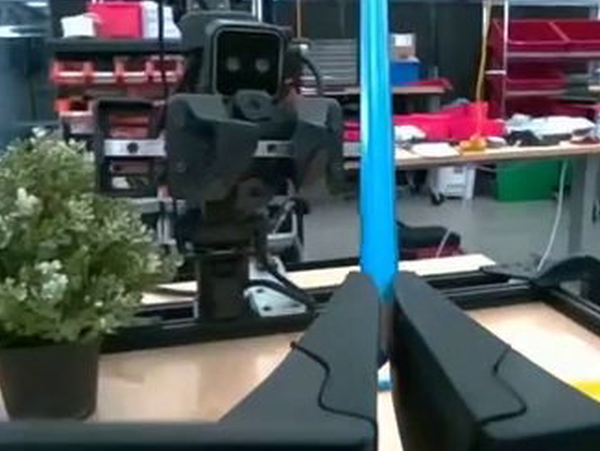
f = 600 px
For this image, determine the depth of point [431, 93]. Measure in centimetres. 434.3
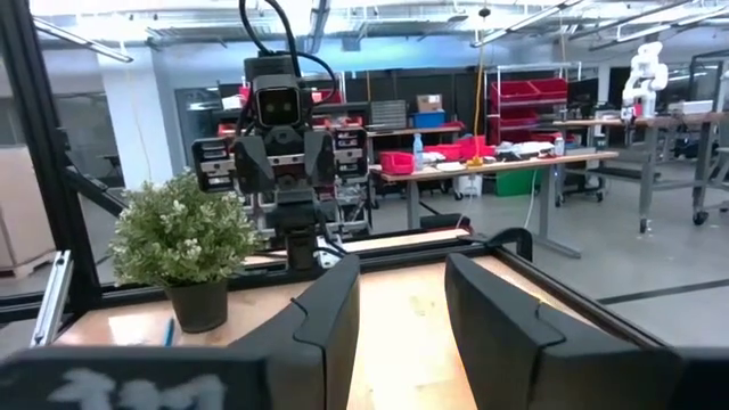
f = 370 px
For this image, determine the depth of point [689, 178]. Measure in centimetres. 345.8
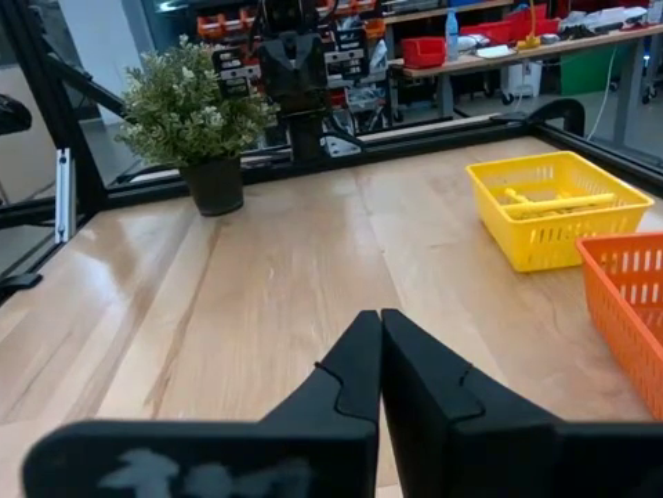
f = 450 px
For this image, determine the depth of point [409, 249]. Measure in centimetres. 45.7
